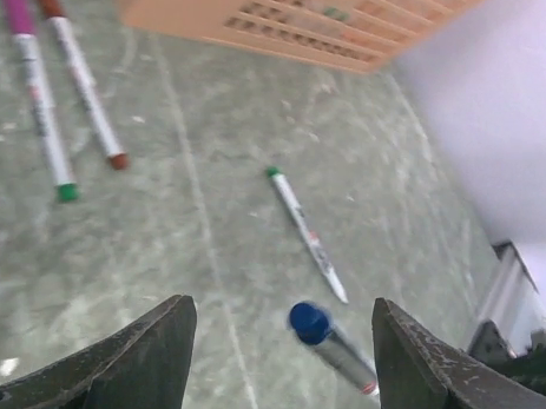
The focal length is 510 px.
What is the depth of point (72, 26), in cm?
32.8
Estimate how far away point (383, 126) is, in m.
0.596
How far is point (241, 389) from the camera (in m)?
0.338
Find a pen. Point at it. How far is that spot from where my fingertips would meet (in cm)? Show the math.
Where the fingertips would meet: at (283, 307), depth ~ 14.9 cm
Pen: at (275, 173), depth ~ 41.9 cm
Ahead = object depth - fingertip depth = 41.9 - 14.9 = 27.0 cm
Right of the fingertips ~ -1.7 cm
Down from the fingertips ~ -7.8 cm
Straight-line distance = sqrt(ahead**2 + right**2 + down**2) = sqrt(27.0**2 + (-1.7)**2 + (-7.8)**2) = 28.2 cm
